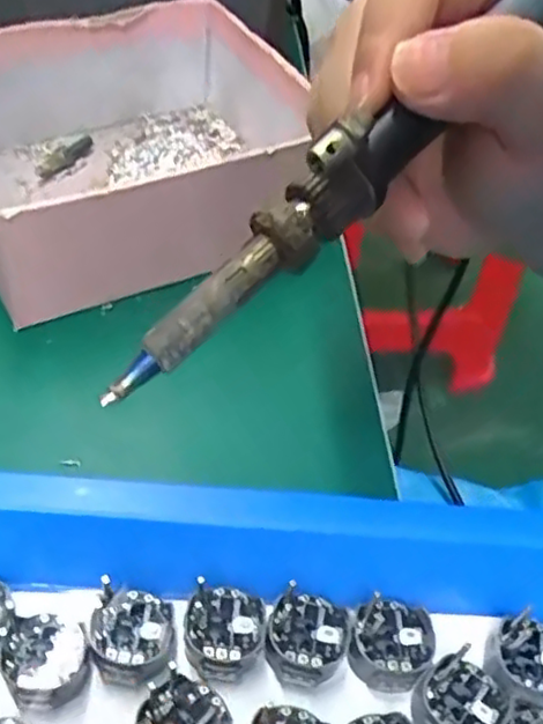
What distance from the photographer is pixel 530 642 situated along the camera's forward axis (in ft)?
0.78

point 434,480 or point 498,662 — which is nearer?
point 498,662

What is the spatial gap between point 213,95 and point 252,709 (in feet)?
1.11

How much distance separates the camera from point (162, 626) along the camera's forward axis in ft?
0.73

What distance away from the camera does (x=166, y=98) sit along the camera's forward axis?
0.44 meters

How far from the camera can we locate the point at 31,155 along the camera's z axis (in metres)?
0.40

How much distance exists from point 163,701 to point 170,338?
0.345 ft

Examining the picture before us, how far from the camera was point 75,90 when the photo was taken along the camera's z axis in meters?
0.40

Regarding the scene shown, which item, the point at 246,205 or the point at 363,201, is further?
the point at 246,205

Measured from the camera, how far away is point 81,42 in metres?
0.39

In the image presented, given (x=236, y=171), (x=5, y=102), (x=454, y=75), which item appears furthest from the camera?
(x=5, y=102)

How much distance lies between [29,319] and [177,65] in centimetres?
18.1

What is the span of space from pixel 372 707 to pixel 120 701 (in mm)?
78

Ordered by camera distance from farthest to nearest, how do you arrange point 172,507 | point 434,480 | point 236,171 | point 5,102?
point 434,480, point 5,102, point 236,171, point 172,507

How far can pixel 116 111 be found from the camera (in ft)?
1.39

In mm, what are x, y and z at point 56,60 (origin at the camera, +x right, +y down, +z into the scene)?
(-105, -142, 388)

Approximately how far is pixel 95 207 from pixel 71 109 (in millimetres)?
136

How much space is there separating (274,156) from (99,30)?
0.13 meters

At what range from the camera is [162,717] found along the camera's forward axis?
8.04 inches

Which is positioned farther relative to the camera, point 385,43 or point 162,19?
point 162,19

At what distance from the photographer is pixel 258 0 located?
42.0 cm

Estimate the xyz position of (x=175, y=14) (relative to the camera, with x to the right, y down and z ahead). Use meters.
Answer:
(-0.050, -0.169, 0.412)

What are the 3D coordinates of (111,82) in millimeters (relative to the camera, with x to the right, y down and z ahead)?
(-83, -139, 412)
